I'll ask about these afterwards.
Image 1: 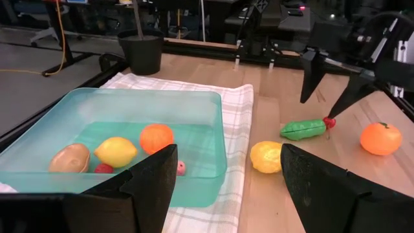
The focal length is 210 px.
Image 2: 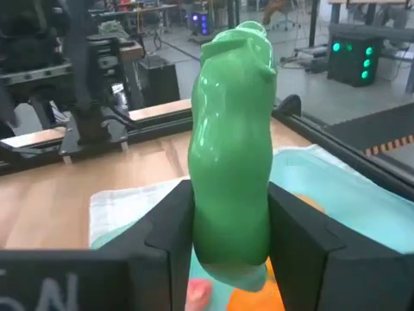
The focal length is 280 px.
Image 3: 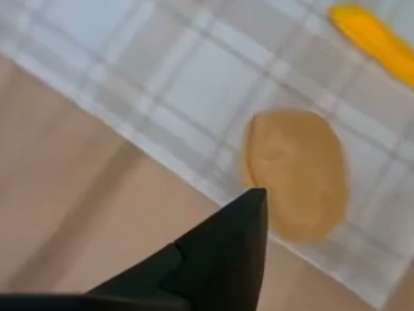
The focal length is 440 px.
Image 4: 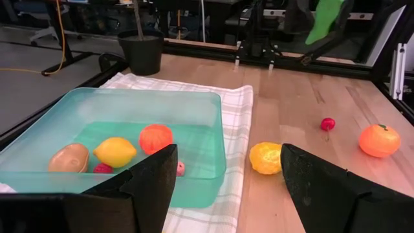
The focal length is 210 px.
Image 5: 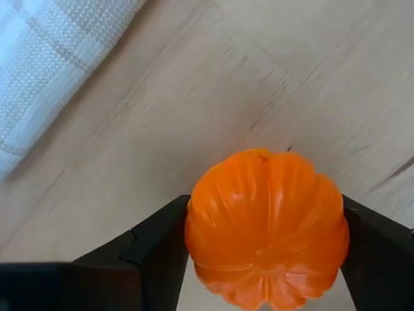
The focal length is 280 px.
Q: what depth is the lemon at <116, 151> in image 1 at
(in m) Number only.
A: 0.283
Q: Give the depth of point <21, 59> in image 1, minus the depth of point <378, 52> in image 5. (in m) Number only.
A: 2.498
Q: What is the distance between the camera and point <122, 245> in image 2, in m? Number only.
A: 0.060
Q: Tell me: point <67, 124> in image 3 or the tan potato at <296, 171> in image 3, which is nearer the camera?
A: tan potato at <296, 171> in image 3
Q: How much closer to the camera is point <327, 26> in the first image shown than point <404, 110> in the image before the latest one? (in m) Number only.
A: 0.186
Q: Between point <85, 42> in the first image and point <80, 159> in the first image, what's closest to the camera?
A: point <80, 159> in the first image
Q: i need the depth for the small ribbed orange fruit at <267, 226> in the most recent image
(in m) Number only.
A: 0.070
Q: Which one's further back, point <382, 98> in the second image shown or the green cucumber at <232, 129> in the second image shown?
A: point <382, 98> in the second image shown
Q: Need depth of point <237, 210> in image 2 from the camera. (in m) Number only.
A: 0.088
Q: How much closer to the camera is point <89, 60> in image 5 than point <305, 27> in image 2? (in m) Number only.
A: 3.969
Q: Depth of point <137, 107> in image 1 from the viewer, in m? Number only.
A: 0.383
